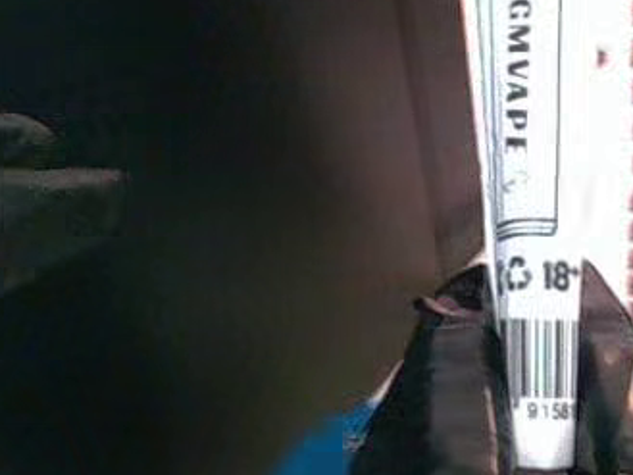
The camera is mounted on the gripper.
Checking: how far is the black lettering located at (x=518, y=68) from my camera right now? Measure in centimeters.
7.2 centimeters
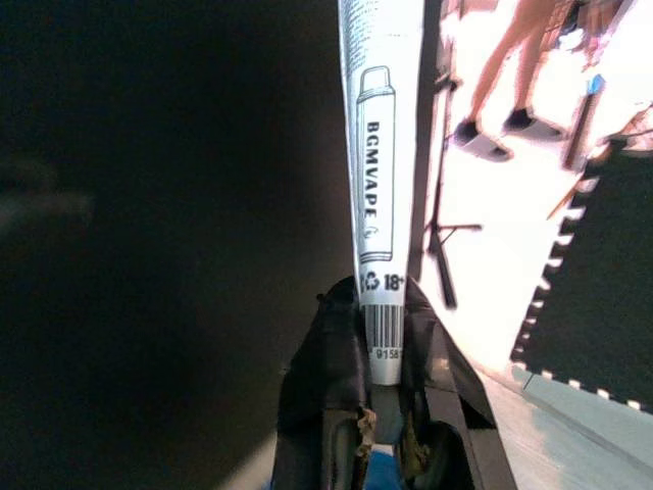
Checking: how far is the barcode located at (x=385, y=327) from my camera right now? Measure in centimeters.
7.7 centimeters
